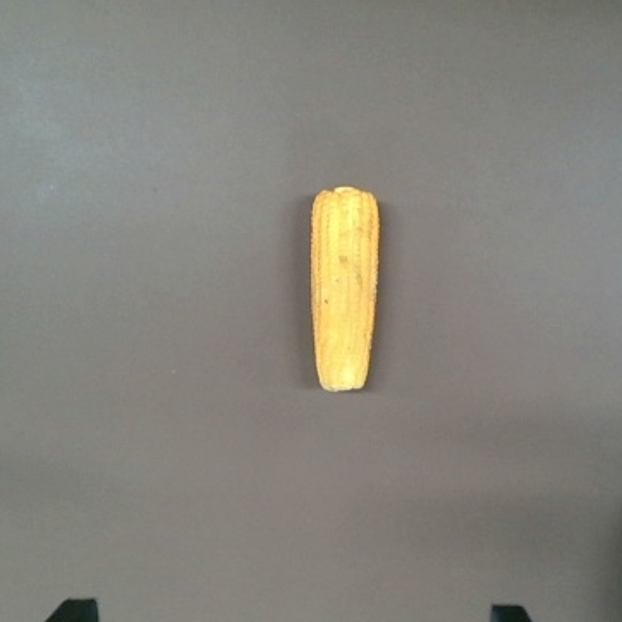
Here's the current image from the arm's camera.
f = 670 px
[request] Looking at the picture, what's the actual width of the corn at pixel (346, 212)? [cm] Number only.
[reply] 4.8
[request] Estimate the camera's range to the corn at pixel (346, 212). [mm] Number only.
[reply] 491
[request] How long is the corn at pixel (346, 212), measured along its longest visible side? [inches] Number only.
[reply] 6.0
